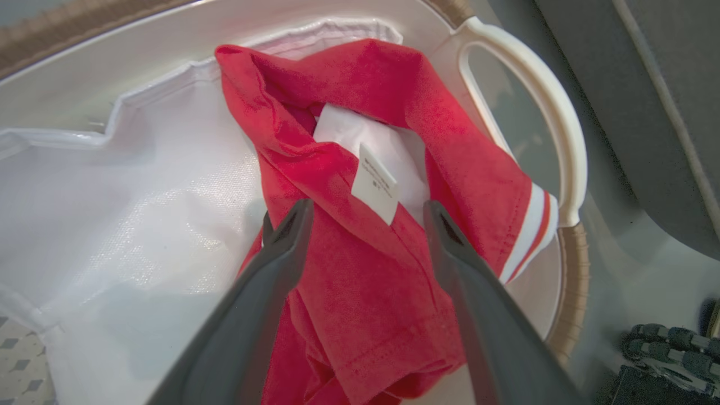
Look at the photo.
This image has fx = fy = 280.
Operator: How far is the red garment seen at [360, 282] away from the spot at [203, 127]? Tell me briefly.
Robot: That's roughly 13.1 centimeters.
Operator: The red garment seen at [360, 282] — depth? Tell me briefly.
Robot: I'd say 14.1 centimeters.
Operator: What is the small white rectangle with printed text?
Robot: It is a label on the clothing.
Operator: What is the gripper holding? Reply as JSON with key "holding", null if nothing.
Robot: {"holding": null}
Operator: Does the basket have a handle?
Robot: Yes, the basket has a handle.
